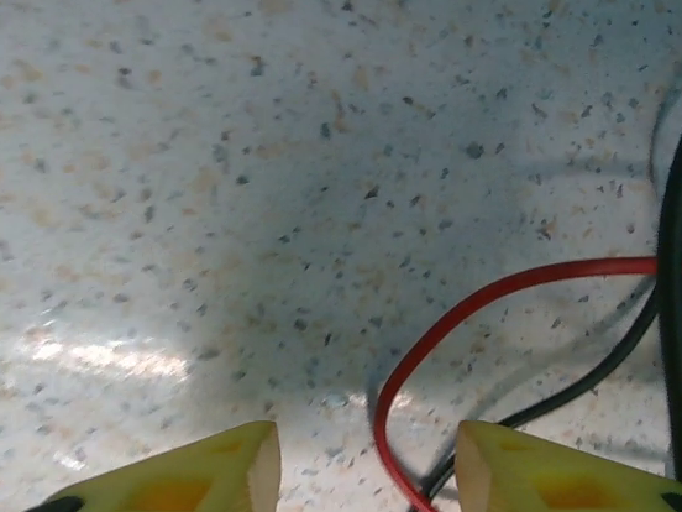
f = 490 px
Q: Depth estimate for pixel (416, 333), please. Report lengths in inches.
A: Approximately 4.2 inches.
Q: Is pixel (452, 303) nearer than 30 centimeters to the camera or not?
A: yep
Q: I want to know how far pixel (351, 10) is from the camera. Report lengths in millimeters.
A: Roughly 91 millimeters.
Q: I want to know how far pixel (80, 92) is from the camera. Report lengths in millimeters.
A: 90 millimeters.
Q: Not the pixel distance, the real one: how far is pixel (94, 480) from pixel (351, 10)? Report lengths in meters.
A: The distance is about 0.089 meters.
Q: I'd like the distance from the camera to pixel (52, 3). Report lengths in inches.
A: The depth is 3.4 inches.
